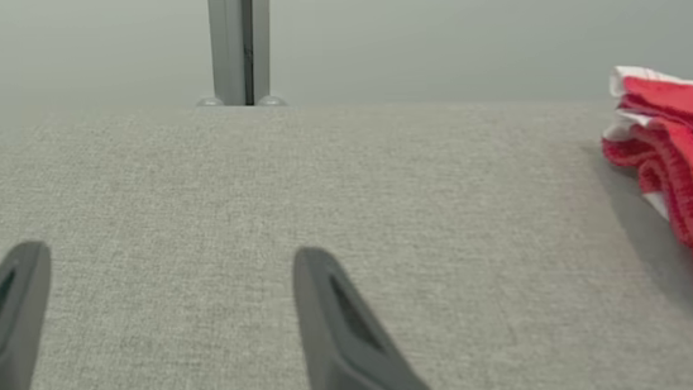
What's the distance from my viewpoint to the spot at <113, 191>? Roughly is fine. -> 30 cm.
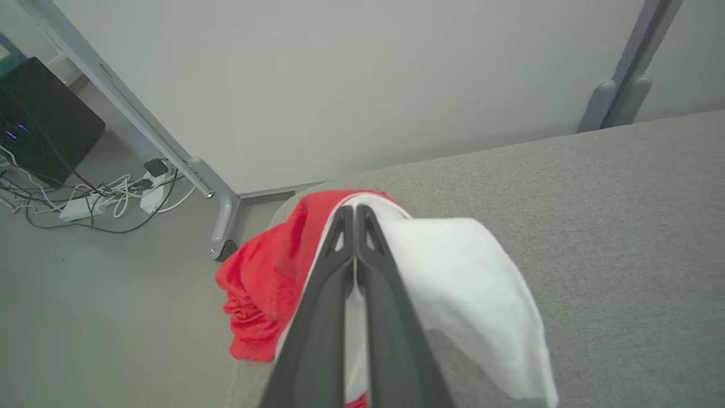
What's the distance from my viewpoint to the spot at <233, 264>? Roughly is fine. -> 29 cm.
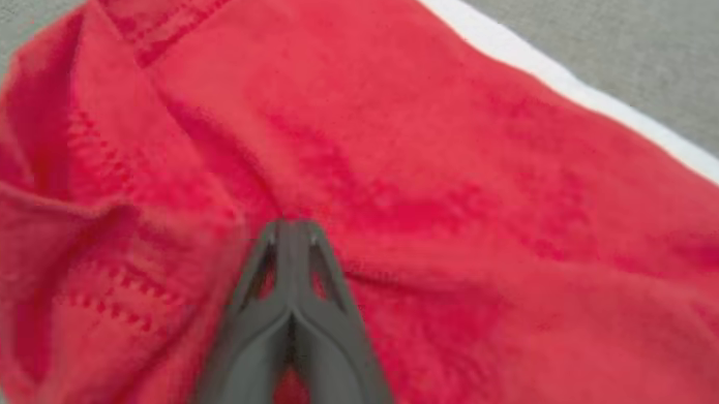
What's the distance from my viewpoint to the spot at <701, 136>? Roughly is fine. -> 18 cm.
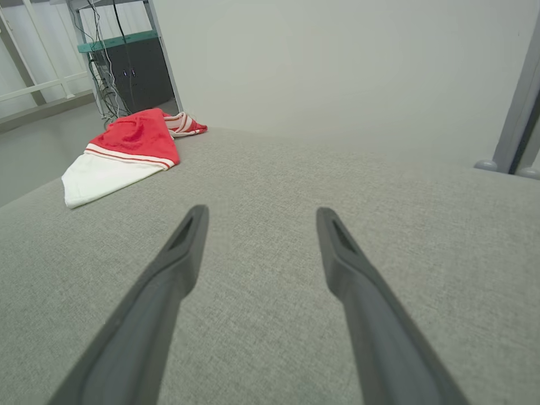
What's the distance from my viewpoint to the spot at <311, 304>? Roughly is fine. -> 18 cm.
